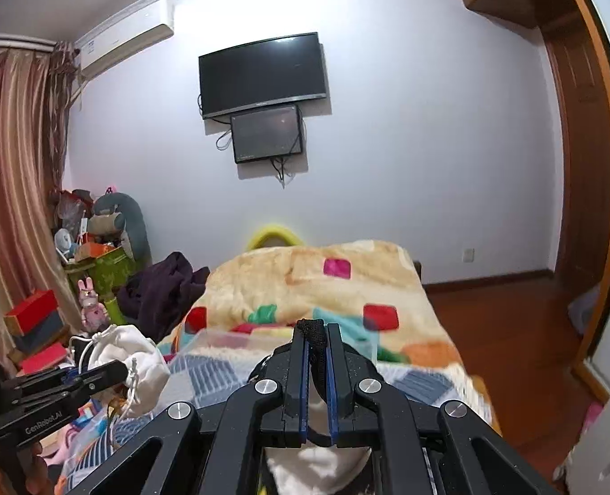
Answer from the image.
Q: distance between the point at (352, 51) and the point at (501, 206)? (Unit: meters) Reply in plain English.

roughly 1.36 m

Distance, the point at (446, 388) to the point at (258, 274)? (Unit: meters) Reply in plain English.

Roughly 0.66 m in a straight line.

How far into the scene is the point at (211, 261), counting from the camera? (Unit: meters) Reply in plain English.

Close to 1.74 m.

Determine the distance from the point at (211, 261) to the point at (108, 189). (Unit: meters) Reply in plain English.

Roughly 0.97 m.

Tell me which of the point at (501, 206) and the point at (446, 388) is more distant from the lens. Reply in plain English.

The point at (501, 206) is further away.

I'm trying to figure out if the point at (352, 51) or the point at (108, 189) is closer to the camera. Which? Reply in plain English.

The point at (352, 51) is nearer the lens.

